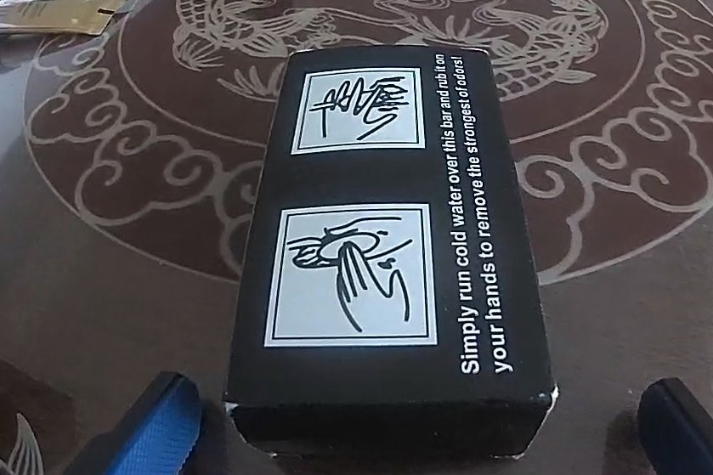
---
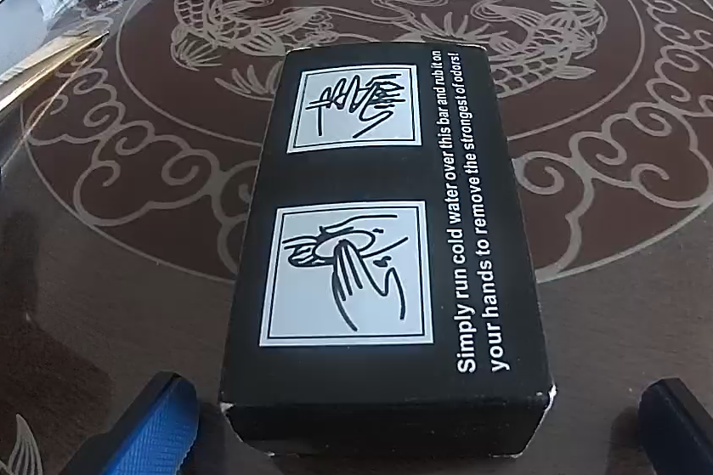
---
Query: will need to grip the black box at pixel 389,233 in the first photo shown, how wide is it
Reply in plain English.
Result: The breadth of the black box at pixel 389,233 in the first photo shown is about 2 inches.
